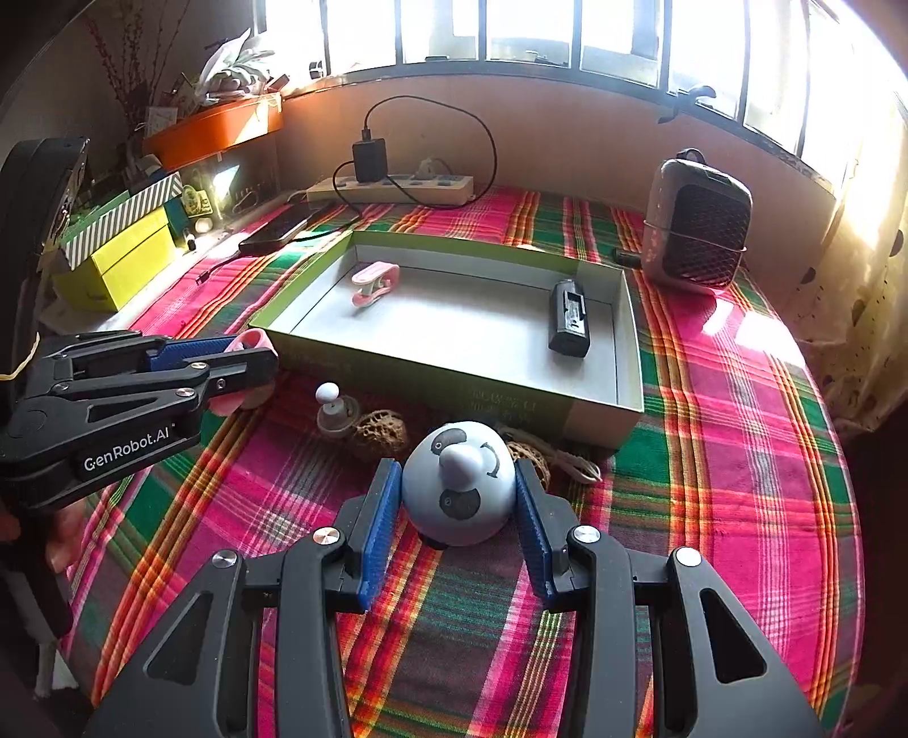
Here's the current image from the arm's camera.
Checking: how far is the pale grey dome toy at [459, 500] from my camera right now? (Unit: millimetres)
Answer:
103 millimetres
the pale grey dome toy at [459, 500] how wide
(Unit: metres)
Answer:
0.039 metres
